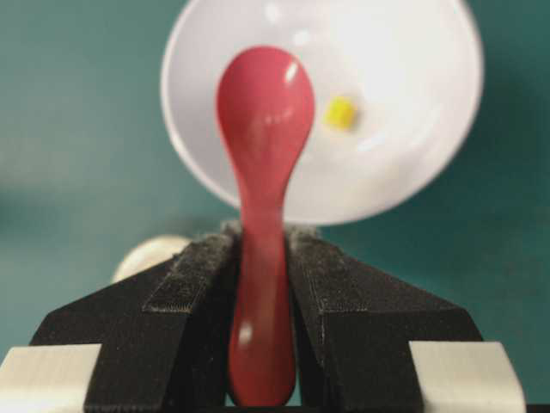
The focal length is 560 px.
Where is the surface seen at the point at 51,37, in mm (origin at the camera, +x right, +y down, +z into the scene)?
(-153, -123, 388)

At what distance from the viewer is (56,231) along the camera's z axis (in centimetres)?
35.3

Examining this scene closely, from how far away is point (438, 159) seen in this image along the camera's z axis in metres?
0.27

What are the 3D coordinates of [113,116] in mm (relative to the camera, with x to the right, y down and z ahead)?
(-104, -64, 365)

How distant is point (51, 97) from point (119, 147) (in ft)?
0.21

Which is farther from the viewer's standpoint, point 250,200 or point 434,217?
point 434,217

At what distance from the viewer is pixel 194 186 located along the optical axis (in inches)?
13.51

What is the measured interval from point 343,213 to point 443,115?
0.07 m

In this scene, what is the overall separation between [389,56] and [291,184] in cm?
9.8

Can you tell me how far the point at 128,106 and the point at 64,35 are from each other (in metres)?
0.08

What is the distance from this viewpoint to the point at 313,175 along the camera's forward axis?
0.32m

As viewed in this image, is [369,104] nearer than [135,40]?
Yes

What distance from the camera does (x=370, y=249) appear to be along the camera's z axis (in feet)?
1.04

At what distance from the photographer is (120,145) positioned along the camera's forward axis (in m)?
0.36

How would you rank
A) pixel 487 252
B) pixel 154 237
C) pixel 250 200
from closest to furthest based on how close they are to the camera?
pixel 250 200 → pixel 487 252 → pixel 154 237

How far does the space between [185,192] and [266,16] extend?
0.12 meters

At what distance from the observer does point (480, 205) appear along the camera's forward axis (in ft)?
1.02

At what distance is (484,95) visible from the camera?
0.33m

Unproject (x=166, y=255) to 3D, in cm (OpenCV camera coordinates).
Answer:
(-5.9, 2.3, 31.2)

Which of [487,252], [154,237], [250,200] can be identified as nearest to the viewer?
[250,200]

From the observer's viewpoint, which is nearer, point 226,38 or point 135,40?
point 226,38

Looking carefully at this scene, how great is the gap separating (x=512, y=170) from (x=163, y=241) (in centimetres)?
20.0

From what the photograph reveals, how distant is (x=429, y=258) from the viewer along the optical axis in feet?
1.02
